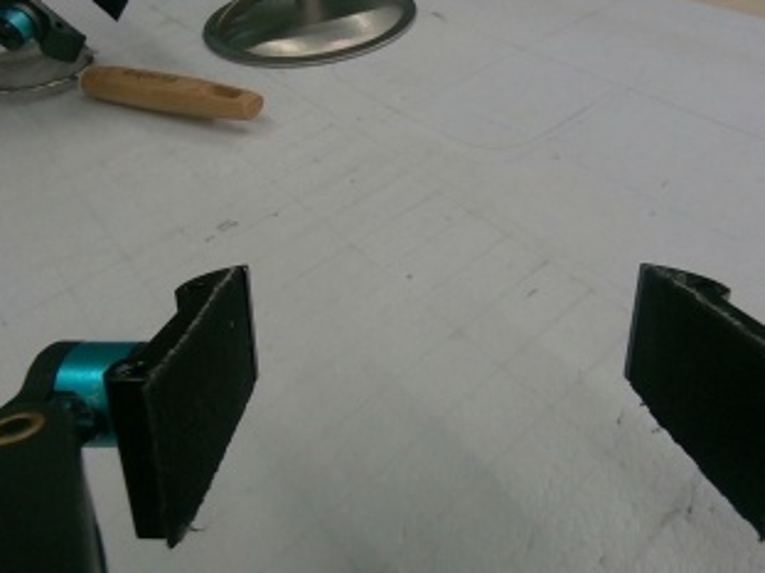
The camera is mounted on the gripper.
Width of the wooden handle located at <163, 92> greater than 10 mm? Yes
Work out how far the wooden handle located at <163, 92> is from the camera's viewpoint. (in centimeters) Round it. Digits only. 28
